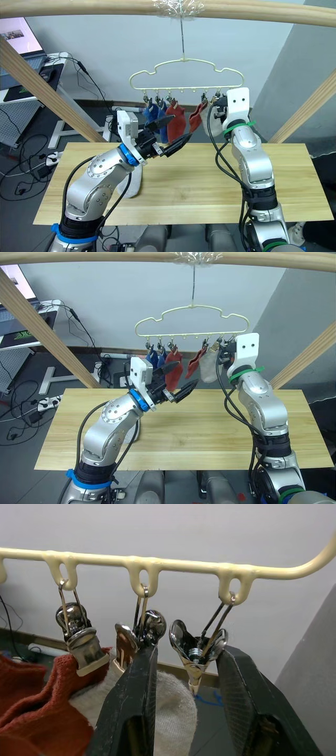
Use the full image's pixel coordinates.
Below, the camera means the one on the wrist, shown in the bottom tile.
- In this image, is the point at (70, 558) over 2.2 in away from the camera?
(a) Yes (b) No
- (a)
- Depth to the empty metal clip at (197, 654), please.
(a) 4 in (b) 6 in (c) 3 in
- (a)
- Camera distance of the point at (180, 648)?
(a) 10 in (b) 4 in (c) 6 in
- (b)
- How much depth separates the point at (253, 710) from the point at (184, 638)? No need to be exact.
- 2 in
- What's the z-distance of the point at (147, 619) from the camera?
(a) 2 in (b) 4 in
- (b)
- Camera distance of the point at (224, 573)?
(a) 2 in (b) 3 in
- (b)
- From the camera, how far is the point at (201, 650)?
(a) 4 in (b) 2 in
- (a)
